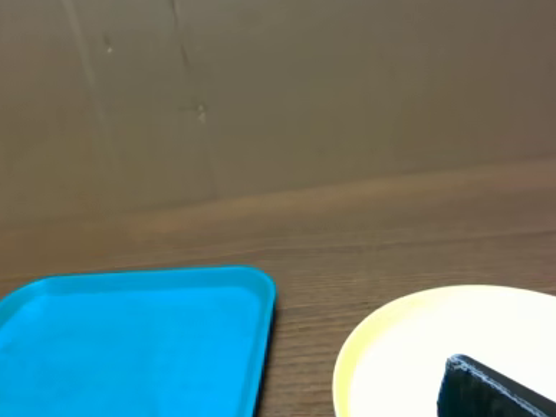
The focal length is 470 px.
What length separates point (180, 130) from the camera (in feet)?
2.082

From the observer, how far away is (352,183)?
61.5 centimetres

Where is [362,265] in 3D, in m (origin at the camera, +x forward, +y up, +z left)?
(0.448, -0.053, -0.077)

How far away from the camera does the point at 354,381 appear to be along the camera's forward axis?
304mm

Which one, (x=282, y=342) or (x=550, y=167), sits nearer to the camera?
(x=282, y=342)

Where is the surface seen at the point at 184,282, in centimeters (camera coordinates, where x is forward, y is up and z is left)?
(45.8, -7.4, 9.4)

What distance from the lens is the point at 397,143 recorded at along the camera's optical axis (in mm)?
623

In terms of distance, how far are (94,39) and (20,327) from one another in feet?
1.219

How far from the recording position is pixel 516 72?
1.881 ft

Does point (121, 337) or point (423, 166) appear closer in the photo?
point (121, 337)

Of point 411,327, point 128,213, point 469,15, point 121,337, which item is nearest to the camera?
point 411,327

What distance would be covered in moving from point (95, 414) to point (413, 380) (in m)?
0.224

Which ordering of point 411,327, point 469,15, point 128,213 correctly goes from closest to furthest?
point 411,327
point 469,15
point 128,213

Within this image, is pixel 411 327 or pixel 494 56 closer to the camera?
pixel 411 327

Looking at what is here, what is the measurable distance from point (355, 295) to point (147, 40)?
0.410 meters

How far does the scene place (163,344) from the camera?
15.20 inches

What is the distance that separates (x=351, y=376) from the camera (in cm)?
30.5

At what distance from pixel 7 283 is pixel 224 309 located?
1.006 feet

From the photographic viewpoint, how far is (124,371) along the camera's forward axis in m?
0.363

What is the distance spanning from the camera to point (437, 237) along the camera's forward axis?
0.471 m

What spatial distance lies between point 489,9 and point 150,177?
469 mm

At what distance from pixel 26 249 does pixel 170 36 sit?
353 millimetres

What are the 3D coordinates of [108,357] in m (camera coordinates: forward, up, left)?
(0.382, -0.127, 0.145)
